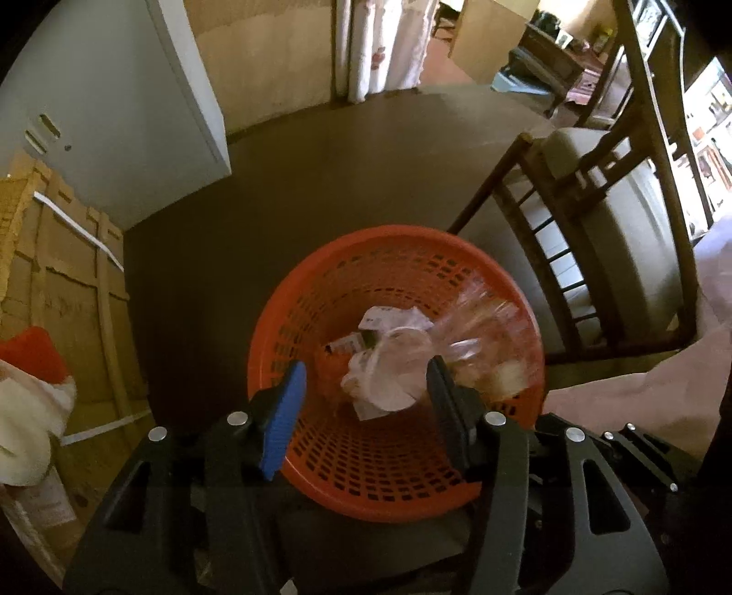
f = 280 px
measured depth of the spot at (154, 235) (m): 0.731
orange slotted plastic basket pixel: (320, 293)
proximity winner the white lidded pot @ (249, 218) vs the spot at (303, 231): White lidded pot not found.
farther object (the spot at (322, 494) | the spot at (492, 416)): spot at (322, 494)
